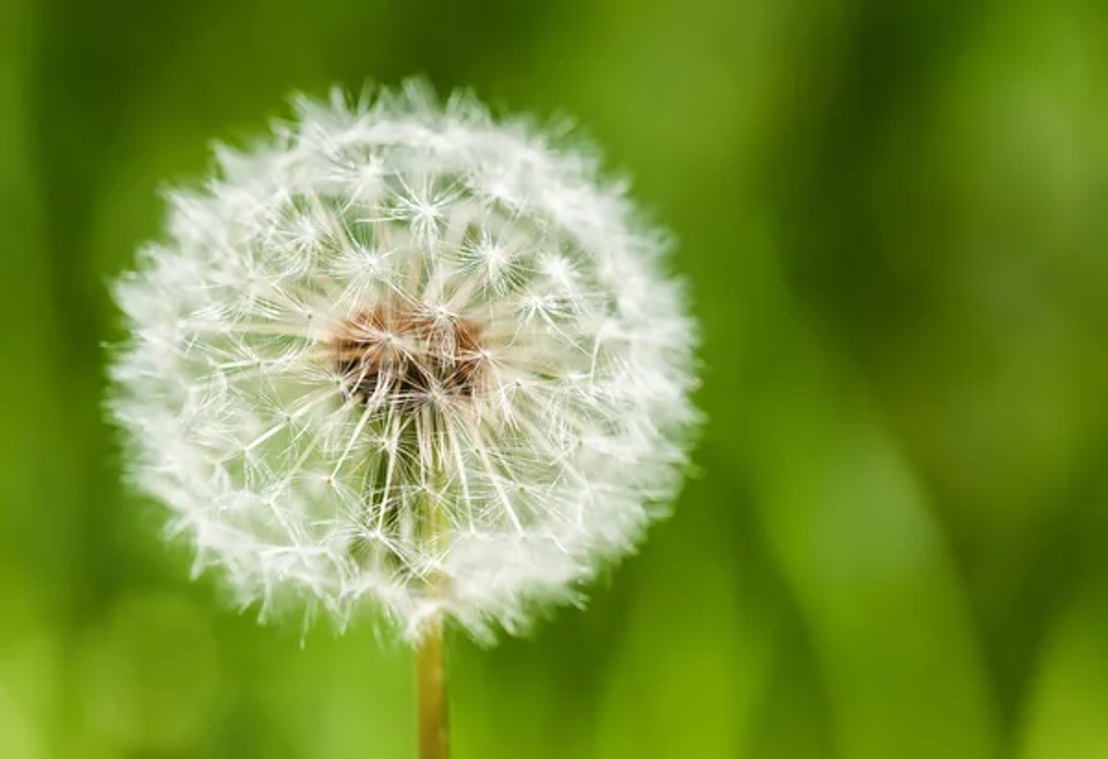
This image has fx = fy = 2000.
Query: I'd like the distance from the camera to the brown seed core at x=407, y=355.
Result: 15.2 cm.
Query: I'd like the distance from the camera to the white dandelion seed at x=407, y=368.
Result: 15.3 cm.
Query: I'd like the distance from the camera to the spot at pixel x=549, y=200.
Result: 16.5 cm.
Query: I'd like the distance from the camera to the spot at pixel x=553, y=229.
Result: 16.4 cm.
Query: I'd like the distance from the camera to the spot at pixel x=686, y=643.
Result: 19.6 cm.
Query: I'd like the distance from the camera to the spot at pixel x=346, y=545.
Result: 15.1 cm.
